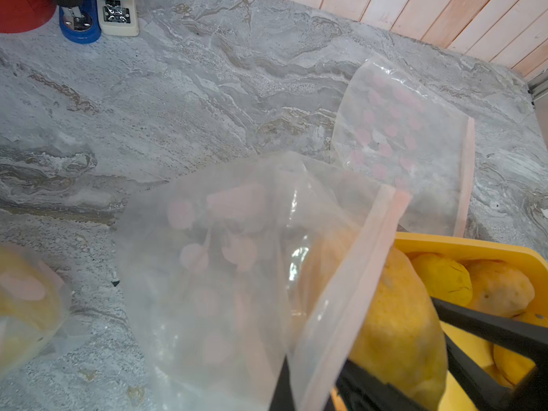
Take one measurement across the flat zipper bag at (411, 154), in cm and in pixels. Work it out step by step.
True size ≈ 24.6 cm
Edge pixels: (339, 105), (470, 195)
Size in pixels = √((470 - 339)² + (195 - 105)²) = 159 px
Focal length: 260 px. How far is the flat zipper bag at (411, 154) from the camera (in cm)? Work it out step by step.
Distance from the camera = focal length · true size / size in pixels = 260 · 24.6 / 159 = 40.2 cm
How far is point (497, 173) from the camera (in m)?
0.461
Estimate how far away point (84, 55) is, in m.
0.292
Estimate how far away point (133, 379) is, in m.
0.230
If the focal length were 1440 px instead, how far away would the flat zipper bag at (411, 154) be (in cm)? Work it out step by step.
Distance from the camera = focal length · true size / size in pixels = 1440 · 24.6 / 159 = 222.8 cm
